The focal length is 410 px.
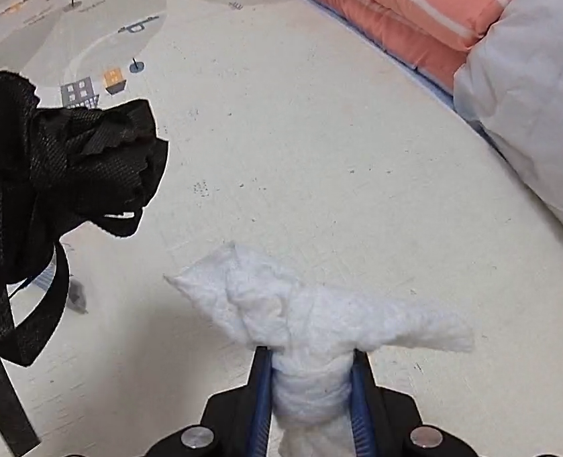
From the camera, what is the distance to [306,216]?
363mm

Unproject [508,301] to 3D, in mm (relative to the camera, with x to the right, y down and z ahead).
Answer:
(187, 58, 300)

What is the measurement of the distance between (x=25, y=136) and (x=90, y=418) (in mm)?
232

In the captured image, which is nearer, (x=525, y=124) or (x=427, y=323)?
(x=427, y=323)

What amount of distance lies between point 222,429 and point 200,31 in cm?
61.3

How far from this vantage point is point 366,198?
0.370 m

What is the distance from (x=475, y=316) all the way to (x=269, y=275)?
24.0 centimetres

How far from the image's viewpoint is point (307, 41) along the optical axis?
1.745 ft

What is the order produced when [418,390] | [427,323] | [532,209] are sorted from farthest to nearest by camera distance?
[532,209], [418,390], [427,323]

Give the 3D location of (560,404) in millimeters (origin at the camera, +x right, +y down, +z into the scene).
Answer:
(215, 134, 244)

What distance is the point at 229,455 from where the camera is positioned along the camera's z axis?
0.237 ft

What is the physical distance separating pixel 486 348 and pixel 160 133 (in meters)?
0.391

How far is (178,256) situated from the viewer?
349 millimetres

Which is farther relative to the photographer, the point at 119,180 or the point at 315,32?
the point at 315,32

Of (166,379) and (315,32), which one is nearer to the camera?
(166,379)

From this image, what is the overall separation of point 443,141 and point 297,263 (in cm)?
21.0

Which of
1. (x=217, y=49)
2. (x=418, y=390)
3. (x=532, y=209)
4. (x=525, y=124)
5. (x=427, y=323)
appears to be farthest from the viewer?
(x=217, y=49)

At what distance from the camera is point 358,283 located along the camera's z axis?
32.2 cm

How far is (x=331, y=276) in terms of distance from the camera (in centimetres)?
32.7

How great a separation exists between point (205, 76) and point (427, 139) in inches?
11.14

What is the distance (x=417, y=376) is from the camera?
27.4cm

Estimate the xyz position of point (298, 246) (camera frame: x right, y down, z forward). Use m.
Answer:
(0.015, 0.015, 0.346)

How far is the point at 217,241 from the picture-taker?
1.163 feet
